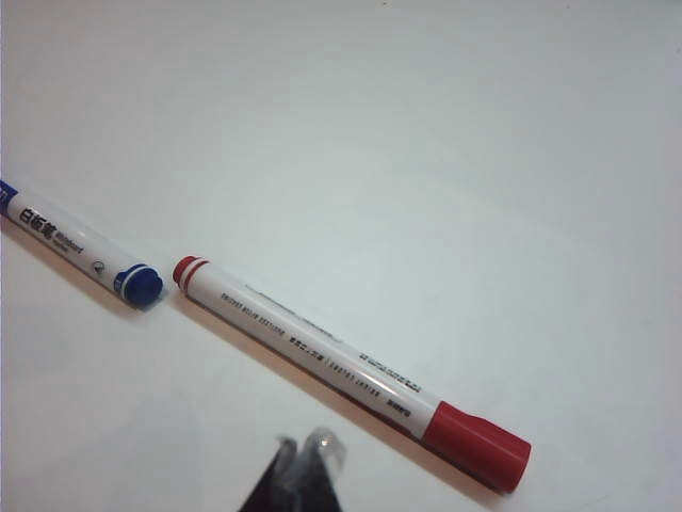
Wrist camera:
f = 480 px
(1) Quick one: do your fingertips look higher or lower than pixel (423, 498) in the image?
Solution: higher
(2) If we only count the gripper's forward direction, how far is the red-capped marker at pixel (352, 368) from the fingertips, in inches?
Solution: around 2.4 inches
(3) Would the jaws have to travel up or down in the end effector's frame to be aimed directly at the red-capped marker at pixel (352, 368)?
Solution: down
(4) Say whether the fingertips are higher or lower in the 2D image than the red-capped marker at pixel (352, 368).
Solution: lower
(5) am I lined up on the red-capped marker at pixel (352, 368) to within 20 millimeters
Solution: no
